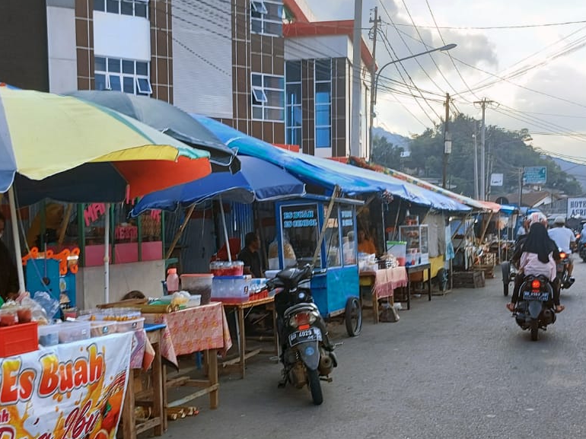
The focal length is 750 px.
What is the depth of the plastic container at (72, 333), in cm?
527.7
